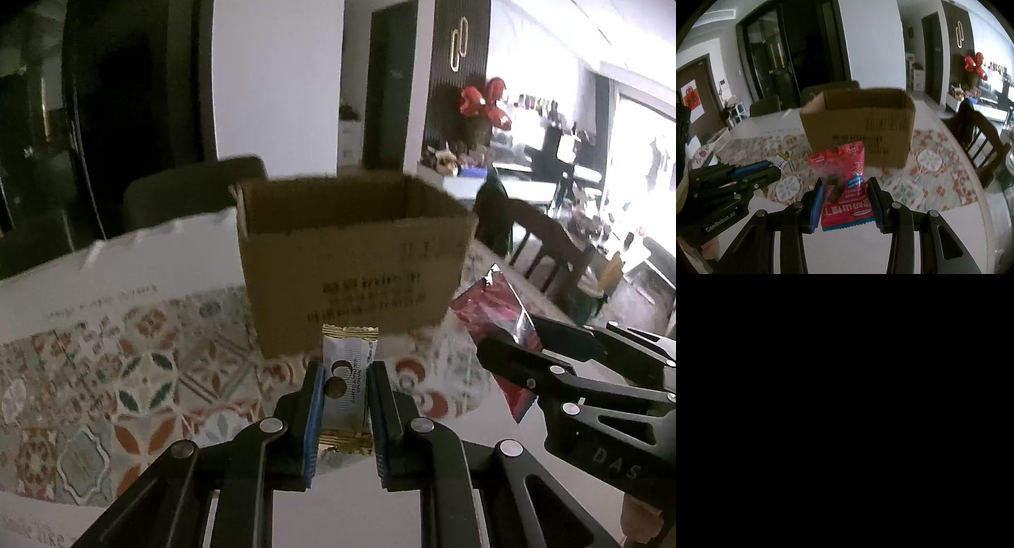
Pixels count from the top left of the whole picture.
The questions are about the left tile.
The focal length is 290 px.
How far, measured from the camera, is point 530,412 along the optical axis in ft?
0.801

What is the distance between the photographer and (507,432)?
0.228 metres

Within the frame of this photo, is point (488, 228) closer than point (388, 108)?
Yes

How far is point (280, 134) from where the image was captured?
125.7cm

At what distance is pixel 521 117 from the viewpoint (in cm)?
237.0

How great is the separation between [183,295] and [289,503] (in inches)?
12.57

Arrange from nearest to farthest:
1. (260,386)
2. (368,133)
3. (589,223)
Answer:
1. (260,386)
2. (589,223)
3. (368,133)

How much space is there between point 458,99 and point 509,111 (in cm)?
68.2

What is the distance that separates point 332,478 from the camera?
7.94 inches

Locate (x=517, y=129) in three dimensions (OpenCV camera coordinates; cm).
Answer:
(191.7, -162.1, 246.2)

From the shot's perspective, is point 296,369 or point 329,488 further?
point 296,369

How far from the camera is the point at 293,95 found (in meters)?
1.163

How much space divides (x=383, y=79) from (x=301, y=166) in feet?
7.411

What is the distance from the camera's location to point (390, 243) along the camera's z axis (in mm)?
256

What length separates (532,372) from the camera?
104 millimetres

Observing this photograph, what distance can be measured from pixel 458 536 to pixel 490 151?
2.949 metres

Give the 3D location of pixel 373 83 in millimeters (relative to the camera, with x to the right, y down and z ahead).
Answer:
(398, -2229, 2878)
